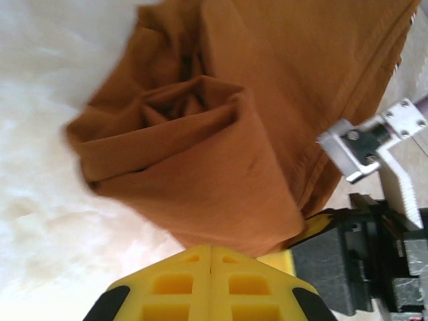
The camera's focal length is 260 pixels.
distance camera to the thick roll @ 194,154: 14 centimetres
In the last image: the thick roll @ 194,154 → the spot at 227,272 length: 8 centimetres
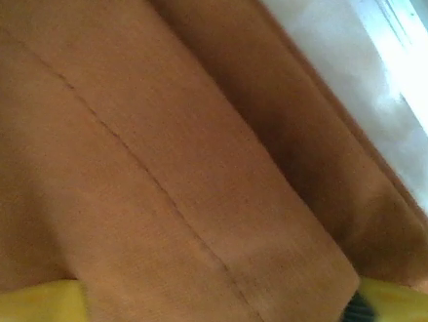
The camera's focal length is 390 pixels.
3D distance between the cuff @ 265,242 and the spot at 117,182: 3 centimetres
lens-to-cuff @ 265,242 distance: 8 centimetres
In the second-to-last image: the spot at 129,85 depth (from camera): 19 centimetres
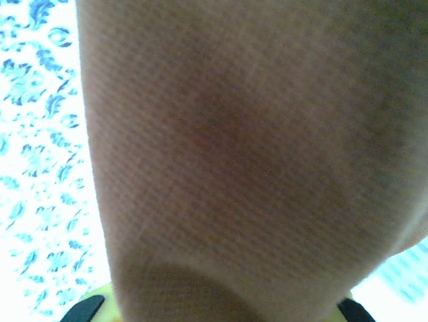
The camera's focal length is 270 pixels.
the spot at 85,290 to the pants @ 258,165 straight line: 33 centimetres
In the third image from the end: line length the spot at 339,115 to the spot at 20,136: 29 centimetres
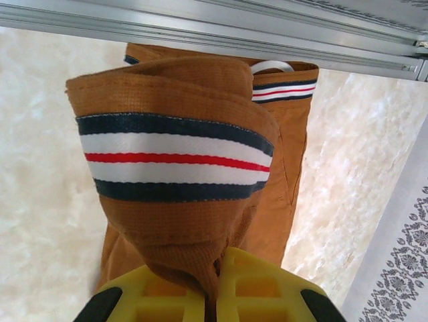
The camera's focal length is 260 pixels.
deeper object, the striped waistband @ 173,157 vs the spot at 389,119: The spot at 389,119
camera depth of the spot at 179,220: 6 centimetres
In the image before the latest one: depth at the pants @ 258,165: 6 centimetres
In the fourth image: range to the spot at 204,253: 7 centimetres
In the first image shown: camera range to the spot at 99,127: 18 centimetres
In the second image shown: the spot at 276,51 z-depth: 7 centimetres
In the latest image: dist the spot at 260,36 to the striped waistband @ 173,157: 25 centimetres
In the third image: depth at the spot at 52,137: 20 centimetres
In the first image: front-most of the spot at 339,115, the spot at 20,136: The spot at 20,136
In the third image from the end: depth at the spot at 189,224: 8 centimetres
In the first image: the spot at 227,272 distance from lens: 7 centimetres
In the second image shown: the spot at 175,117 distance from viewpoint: 7 centimetres
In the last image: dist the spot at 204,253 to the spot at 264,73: 23 centimetres
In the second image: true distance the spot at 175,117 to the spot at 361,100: 4 centimetres
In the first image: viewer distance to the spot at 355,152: 16 centimetres
